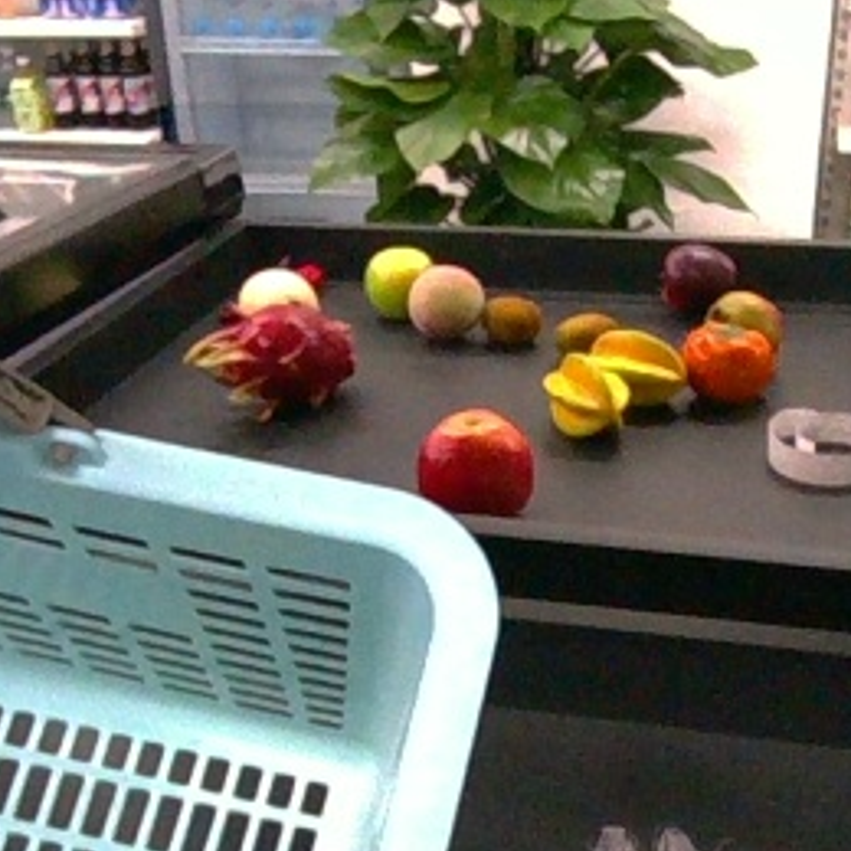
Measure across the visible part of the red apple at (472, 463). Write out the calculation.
True size ≈ 9.3 cm
Endpoints: (417, 463), (531, 463)
Size in pixels = 531 - 417 = 114 px
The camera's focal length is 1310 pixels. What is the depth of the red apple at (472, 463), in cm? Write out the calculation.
Distance = focal length × true size / size in pixels = 1310 × 9.3 / 114 = 106.9 cm
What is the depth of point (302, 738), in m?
0.537
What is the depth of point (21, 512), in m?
0.398
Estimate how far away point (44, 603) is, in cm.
46.5
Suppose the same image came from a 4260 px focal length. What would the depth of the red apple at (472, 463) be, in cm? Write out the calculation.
Distance = focal length × true size / size in pixels = 4260 × 9.3 / 114 = 347.5 cm
